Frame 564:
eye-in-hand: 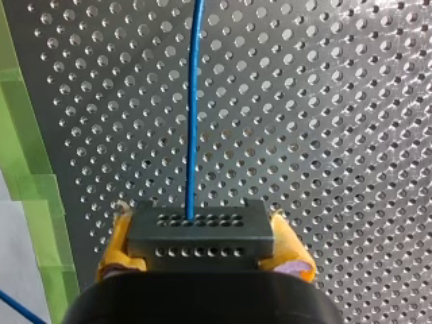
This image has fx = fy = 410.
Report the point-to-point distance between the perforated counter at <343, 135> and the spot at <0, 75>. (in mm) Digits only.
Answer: 315
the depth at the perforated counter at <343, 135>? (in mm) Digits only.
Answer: 382
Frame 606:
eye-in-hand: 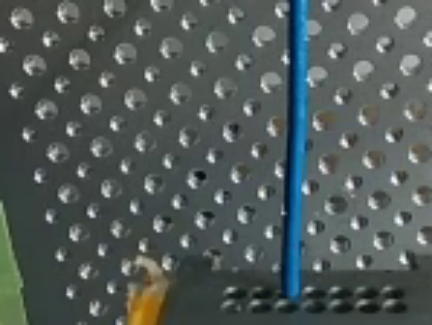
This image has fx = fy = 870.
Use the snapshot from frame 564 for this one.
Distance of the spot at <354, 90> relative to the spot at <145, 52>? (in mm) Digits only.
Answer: 186
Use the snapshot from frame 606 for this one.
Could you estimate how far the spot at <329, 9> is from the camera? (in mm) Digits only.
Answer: 362
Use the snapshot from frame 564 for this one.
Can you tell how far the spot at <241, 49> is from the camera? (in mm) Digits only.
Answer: 353
